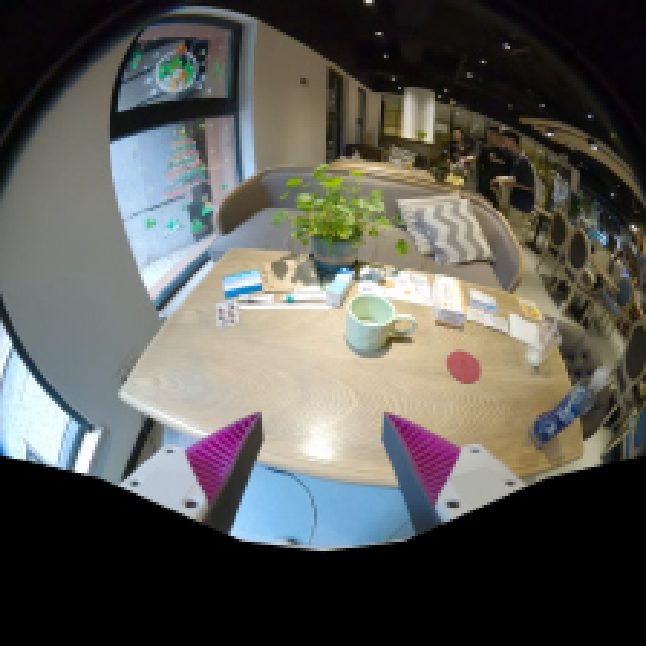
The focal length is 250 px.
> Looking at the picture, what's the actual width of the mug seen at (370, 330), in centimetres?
10.9 cm.
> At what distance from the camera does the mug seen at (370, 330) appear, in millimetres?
484 mm.
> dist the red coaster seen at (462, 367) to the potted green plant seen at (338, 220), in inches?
18.0 in.
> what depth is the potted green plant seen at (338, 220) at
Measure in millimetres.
591 mm.
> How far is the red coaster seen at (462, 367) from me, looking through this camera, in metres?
0.500 m.
